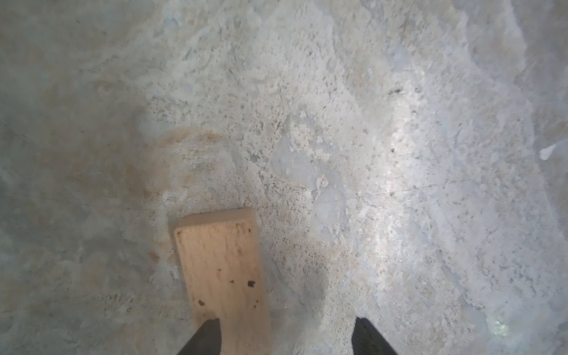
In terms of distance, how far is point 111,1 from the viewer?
90mm

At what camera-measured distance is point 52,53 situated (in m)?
0.092

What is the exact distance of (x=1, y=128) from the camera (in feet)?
0.316

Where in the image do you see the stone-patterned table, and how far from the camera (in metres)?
[404, 108], 0.099 metres

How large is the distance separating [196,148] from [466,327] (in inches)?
6.00

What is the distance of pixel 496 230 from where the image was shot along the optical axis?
0.110m

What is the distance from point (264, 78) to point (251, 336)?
0.319ft

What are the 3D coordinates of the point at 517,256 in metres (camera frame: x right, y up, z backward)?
(0.110, -0.035, -0.113)

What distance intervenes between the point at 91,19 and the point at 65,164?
0.168 ft

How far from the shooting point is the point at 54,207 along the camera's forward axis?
10.3 centimetres

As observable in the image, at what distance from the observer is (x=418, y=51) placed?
0.095 metres

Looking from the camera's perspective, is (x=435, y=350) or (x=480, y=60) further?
(x=435, y=350)

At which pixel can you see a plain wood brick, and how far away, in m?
(223, 283), 0.095 m

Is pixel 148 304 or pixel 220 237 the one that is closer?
pixel 220 237

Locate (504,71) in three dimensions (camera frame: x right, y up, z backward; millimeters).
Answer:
(86, 39, -97)

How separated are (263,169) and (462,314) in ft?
0.391

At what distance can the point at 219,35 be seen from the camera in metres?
0.093

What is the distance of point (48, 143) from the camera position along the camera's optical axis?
0.098 metres
